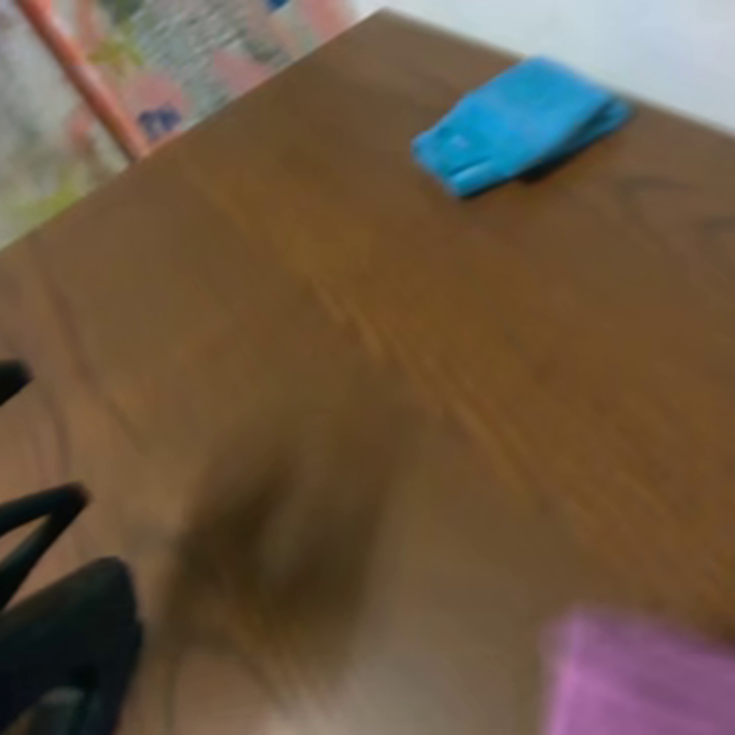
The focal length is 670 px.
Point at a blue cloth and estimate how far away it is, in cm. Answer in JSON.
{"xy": [540, 111], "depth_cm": 58.1}
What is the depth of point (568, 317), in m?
0.48
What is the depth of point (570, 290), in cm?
50.0
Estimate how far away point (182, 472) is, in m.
0.50
